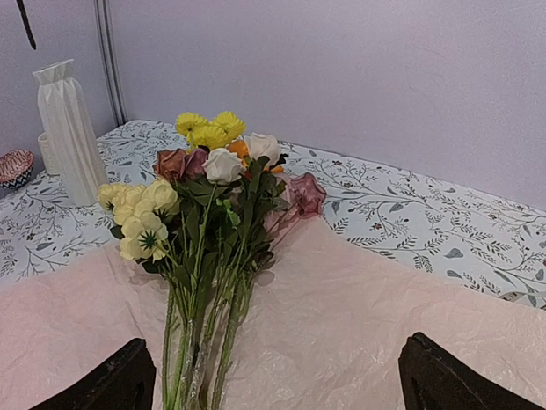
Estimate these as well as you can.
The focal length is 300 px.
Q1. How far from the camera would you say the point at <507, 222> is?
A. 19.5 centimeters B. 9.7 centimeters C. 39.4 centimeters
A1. C.

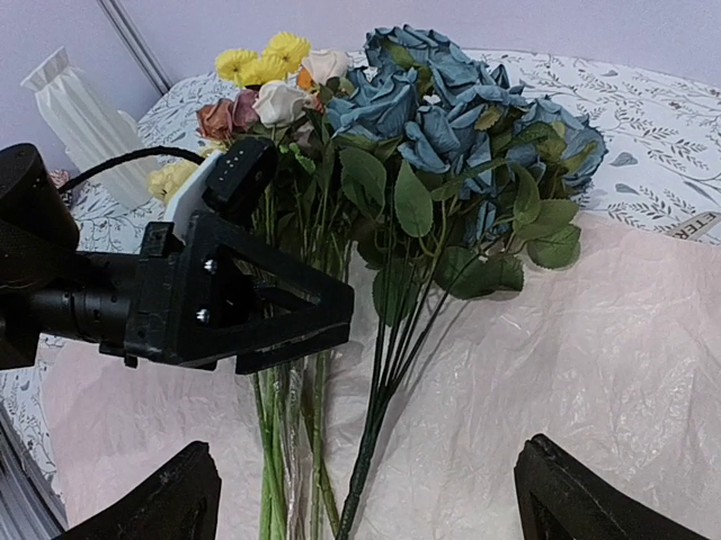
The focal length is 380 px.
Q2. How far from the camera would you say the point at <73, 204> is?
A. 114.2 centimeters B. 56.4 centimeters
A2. B.

